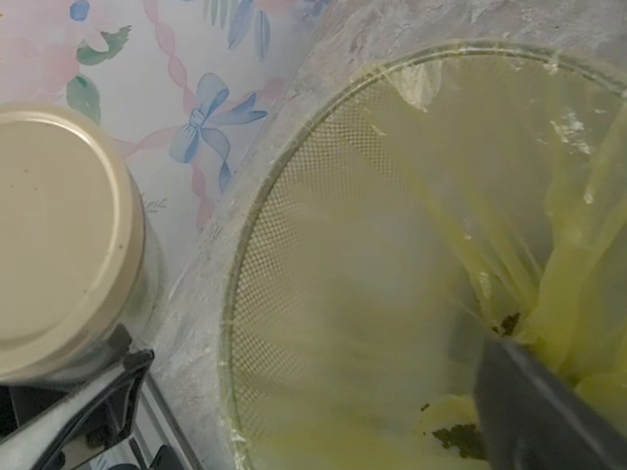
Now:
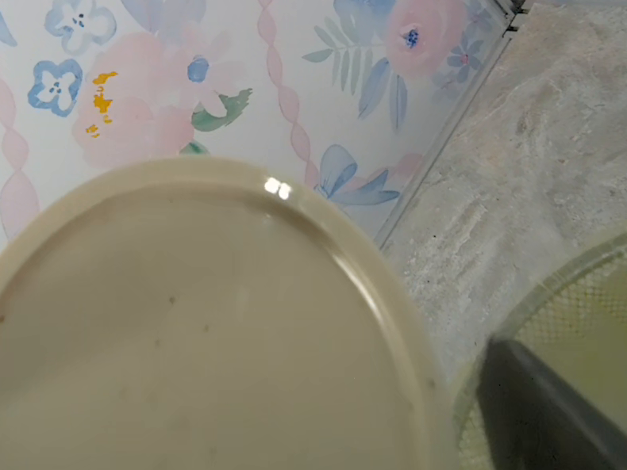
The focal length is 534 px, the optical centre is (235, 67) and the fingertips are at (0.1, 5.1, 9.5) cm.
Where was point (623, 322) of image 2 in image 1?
[356, 146]
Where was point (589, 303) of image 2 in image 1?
[333, 134]
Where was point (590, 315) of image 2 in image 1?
[334, 142]
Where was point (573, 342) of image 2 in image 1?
[326, 163]
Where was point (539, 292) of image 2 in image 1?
[302, 131]
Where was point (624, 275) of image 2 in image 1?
[350, 112]
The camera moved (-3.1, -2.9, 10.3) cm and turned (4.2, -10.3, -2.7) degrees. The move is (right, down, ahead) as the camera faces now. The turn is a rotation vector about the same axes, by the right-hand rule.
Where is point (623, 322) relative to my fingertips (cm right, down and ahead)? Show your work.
Same point in image 1: (356, 146)
Lens distortion: small
Without the rotation = (356, 146) rotated by (-4.2, 10.3, 2.7) degrees = (460, 201)
Parallax in x = 460 - 623 = -163 px
Pixels from centre = 460 - 235 = 225 px
Depth = (focal length · move right - pixels from centre · move ahead) / parallax = (534 · (-3.1) - 225 · 10.3) / (-163) = (-1655.4 - 2317.5) / (-163) = -3972.9 / (-163) = 24.4 cm
Right of the camera ≈ 17.8 cm
Down from the camera ≈ 10.9 cm
Offset = (right, down, depth) - fingertips = (17.8, 10.9, 24.4) - (0.1, 5.1, 9.5) = (17.7, 5.8, 14.9) cm
Between the fingers? no
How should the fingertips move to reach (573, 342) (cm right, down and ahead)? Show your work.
Same point in image 1: (326, 163)
Lens distortion: small
Without the rotation = (326, 163) rotated by (-4.2, 10.3, 2.7) degrees = (426, 217)
Parallax in x = 426 - 573 = -147 px
Pixels from centre = 426 - 235 = 191 px
Depth = (focal length · move right - pixels from centre · move ahead) / parallax = (534 · (-3.1) - 191 · 10.3) / (-147) = (-1655.4 - 1967.3) / (-147) = -3622.7 / (-147) = 24.6 cm
Right of the camera ≈ 15.6 cm
Down from the camera ≈ 11.9 cm
Offset = (right, down, depth) - fingertips = (15.6, 11.9, 24.6) - (0.1, 5.1, 9.5) = (15.5, 6.8, 15.1) cm
Between the fingers? no
